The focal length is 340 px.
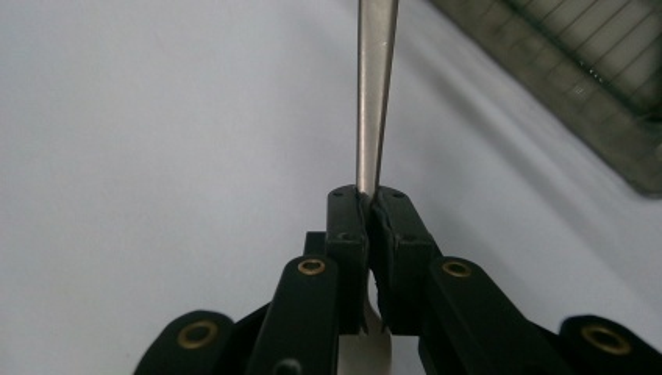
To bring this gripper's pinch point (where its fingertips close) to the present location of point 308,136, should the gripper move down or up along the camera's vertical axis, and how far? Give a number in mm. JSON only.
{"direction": "up", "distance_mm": 29}

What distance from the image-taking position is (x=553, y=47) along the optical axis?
0.15 metres

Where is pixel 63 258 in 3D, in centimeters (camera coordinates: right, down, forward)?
(-12.1, 3.2, 15.2)

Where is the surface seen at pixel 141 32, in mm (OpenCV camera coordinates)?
(-94, -77, 167)

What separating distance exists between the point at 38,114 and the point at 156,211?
8.0 cm

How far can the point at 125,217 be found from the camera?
0.15 m

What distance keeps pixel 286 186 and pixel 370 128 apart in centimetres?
7.4

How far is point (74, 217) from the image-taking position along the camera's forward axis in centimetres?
15.5

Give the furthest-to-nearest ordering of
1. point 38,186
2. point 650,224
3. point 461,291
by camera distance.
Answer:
point 38,186 > point 650,224 > point 461,291

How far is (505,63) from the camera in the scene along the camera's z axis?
0.487 ft

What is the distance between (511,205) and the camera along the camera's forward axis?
142 mm

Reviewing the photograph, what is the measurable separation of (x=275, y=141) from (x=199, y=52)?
60 mm

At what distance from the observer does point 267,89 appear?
0.16 metres

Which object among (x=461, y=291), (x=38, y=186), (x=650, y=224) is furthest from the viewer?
(x=38, y=186)

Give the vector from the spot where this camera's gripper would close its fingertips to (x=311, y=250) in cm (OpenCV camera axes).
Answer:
(-1.4, 0.9, -2.9)

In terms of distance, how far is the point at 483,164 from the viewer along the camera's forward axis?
0.14m

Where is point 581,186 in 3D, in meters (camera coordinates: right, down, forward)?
(0.105, 0.000, 0.141)

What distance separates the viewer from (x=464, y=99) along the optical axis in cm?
15.0

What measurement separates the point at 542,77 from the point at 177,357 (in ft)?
0.55

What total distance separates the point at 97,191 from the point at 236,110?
2.93 inches

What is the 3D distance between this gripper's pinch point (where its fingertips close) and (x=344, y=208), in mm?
26

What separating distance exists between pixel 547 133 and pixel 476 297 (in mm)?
117

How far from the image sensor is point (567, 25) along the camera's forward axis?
0.15 meters

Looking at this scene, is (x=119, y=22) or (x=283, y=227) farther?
(x=119, y=22)

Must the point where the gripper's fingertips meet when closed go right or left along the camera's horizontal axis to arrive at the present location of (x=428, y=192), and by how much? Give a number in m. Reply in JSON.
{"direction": "right", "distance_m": 0.033}

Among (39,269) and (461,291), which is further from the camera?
(39,269)
